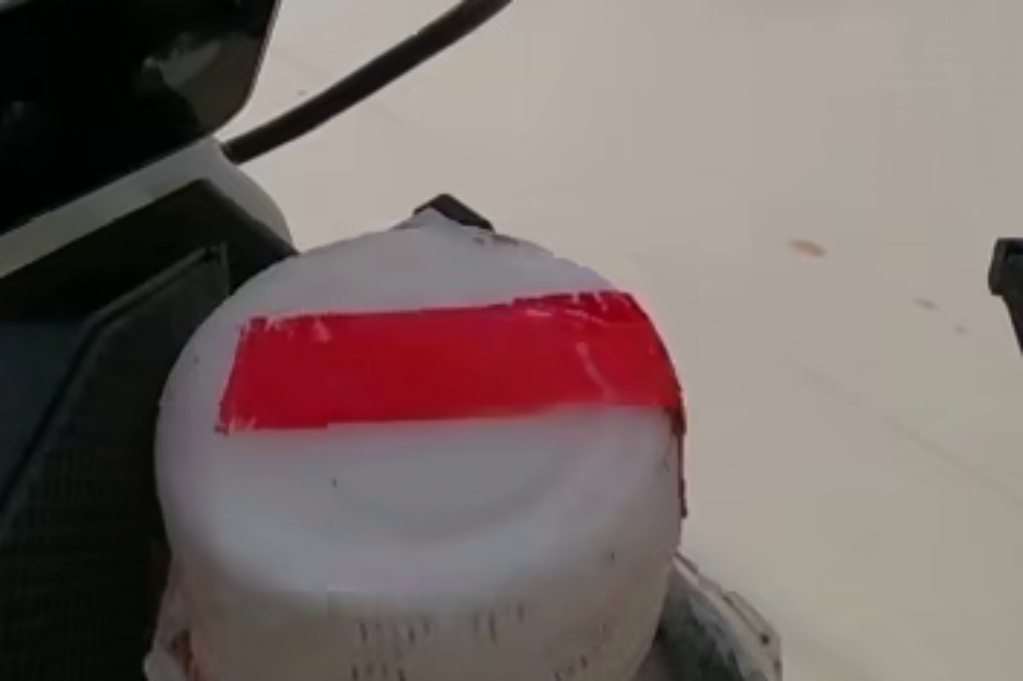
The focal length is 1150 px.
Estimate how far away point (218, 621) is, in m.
0.08
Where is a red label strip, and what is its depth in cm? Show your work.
Location: (549, 354)
Edge pixels: (236, 361), (671, 363)
Size in the image = sqrt((671 - 236)^2 + (363 - 361)^2) = 435 px
True size ≈ 3.3 cm
Depth = focal length * true size / size in the image = 1150 * 3.3 / 435 = 8.7 cm
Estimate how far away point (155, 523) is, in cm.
7.9
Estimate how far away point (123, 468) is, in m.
0.07
